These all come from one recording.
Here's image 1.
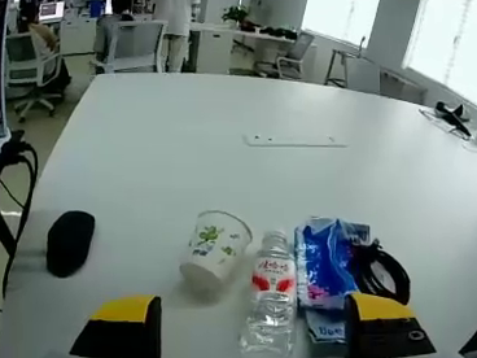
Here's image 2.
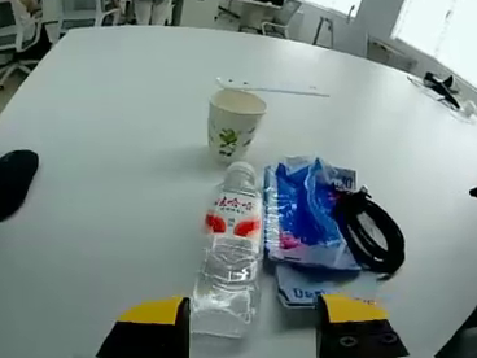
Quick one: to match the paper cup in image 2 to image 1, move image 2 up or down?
down
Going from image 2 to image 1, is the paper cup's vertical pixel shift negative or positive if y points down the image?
positive
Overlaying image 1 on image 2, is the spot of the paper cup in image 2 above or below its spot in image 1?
above
